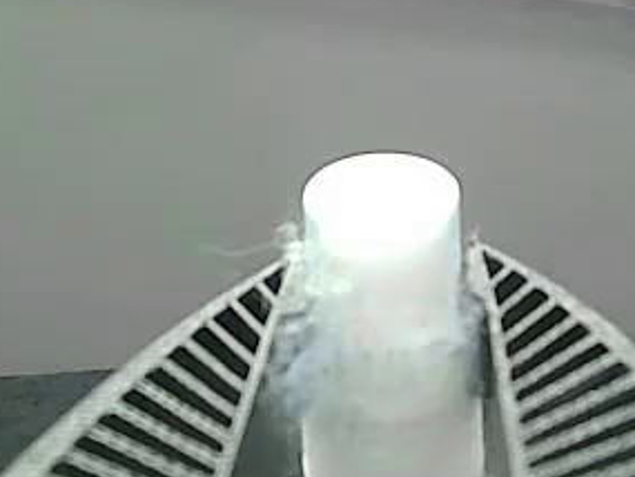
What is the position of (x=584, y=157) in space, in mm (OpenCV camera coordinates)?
(182, -55, 675)

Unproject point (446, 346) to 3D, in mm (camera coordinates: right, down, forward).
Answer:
(16, 13, 122)

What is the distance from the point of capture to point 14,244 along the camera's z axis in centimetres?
55.6

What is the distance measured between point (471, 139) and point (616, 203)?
144 millimetres

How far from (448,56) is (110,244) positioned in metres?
0.225

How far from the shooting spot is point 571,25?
0.615m

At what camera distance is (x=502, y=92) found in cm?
62.2

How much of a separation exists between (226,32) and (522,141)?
0.221m

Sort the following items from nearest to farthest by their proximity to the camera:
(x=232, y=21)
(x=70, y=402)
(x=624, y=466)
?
(x=624, y=466) < (x=232, y=21) < (x=70, y=402)

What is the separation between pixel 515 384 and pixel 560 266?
0.631 metres

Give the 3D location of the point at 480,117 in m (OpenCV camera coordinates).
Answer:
(0.103, -0.076, 0.626)

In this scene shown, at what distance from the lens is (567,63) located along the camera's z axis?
2.064ft

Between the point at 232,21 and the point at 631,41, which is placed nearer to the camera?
the point at 232,21

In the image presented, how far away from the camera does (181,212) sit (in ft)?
1.913

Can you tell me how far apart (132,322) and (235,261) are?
69 mm

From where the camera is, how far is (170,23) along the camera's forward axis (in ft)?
1.708

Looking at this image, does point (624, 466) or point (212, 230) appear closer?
point (624, 466)

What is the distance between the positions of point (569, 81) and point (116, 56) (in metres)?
0.292

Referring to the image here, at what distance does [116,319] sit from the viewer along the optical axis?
1.986 ft

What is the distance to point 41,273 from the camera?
22.45 inches

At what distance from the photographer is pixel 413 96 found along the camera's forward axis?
23.62 inches

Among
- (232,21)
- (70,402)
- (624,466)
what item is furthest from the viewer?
(70,402)
